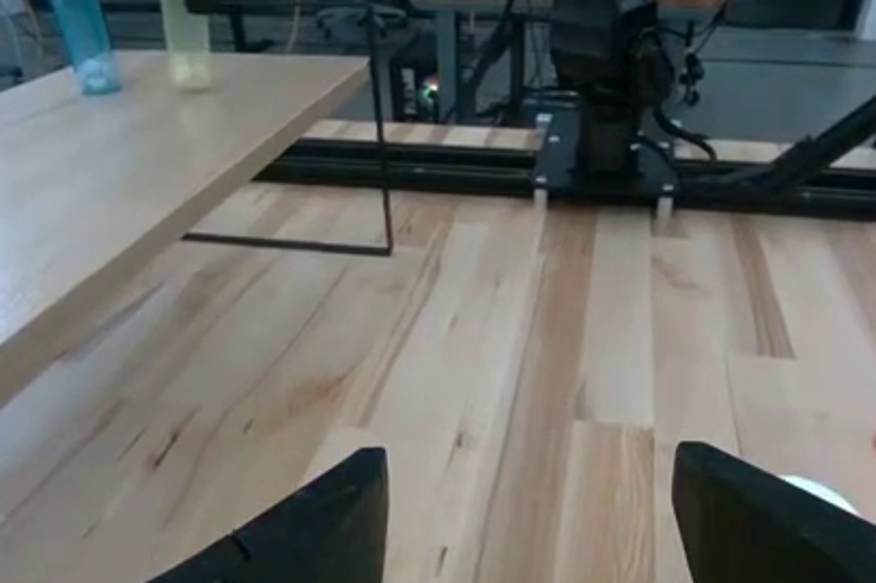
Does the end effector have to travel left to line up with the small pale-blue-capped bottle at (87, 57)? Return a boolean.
true
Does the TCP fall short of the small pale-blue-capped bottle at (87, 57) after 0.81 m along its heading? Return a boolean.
false
